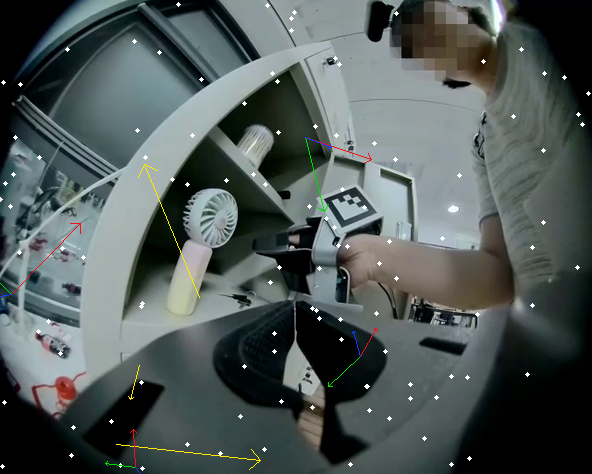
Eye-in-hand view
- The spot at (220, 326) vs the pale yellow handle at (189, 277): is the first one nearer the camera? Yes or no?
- Yes.
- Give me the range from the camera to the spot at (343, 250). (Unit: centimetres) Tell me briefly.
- 17 centimetres from the camera.
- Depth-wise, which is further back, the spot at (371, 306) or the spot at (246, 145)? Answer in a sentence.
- The more distant is the spot at (371, 306).
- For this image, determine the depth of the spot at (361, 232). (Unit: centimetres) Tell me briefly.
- Roughly 17 centimetres from the viewpoint.
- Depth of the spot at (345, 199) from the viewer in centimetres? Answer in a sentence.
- I'd estimate 17 centimetres.
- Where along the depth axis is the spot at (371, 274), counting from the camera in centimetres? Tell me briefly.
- About 16 centimetres.
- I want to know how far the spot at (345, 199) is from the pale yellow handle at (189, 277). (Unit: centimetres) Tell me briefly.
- Estimated: 20 centimetres.
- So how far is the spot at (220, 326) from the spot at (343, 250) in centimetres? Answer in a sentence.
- That's roughly 15 centimetres.
